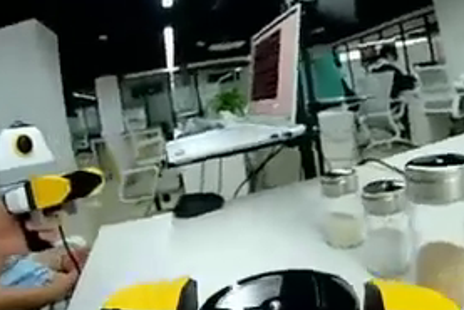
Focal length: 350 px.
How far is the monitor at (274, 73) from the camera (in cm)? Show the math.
Real span ≈ 22.9 cm
Edge pixels: (272, 115), (277, 17)
Span in pixels = √((277 − 272)² + (115 − 17)²) = 98 px
Depth = focal length × real span ÷ span in pixels = 350 × 22.9 ÷ 98 = 81.8 cm
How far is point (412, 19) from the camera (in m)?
5.428
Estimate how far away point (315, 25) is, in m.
2.010
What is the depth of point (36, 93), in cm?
381.5
